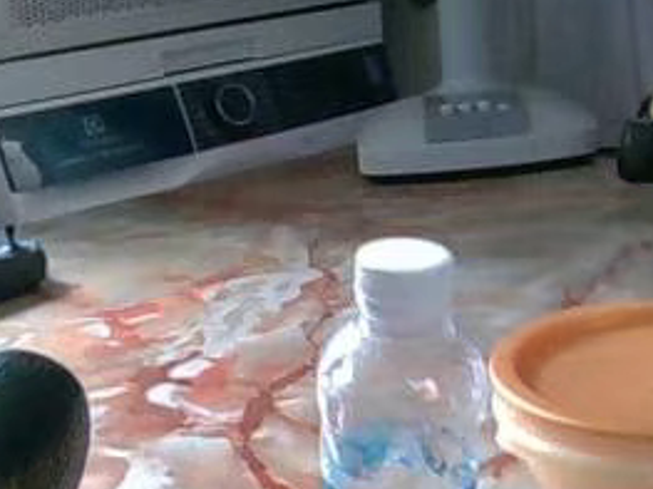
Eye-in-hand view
bigger irl out of the white cap at (403, 271) and the bottle: the bottle
Sliding the white cap at (403, 271) over to the bottle would move it in the image in this vertical direction: down.
